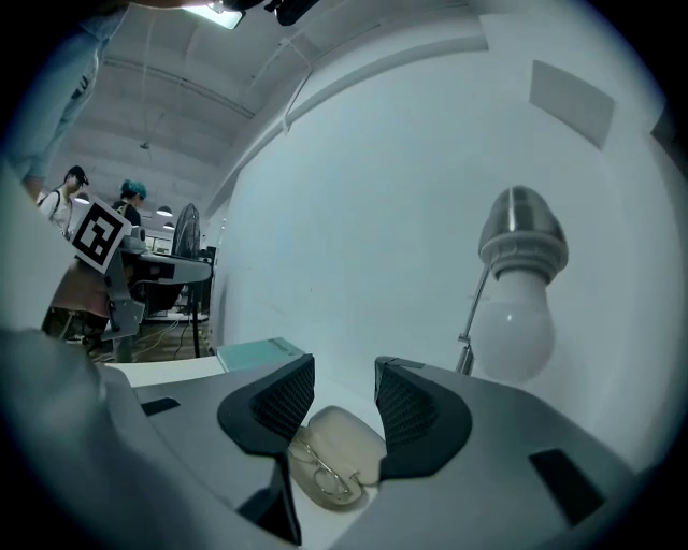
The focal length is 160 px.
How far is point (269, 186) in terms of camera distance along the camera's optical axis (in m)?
0.85

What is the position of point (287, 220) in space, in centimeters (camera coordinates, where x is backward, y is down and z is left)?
(-65.6, -23.0, 24.3)

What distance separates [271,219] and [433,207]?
0.72m

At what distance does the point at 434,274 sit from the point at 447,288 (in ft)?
0.12

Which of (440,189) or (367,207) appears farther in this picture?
(367,207)

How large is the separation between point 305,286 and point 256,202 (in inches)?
30.82

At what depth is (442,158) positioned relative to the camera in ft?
1.01

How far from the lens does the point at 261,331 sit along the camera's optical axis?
0.70 m

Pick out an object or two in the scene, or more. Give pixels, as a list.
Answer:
- glasses [319, 472]

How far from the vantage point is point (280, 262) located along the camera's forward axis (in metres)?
0.65

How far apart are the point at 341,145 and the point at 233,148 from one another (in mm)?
2898

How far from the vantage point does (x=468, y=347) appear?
7.44 inches

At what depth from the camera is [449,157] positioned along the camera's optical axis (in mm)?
297

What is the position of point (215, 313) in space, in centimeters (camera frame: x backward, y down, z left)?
(-133.0, 38.1, 126.3)

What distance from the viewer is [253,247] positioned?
853 millimetres

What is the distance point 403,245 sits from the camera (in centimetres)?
35.3

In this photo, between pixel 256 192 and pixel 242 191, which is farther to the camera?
pixel 242 191
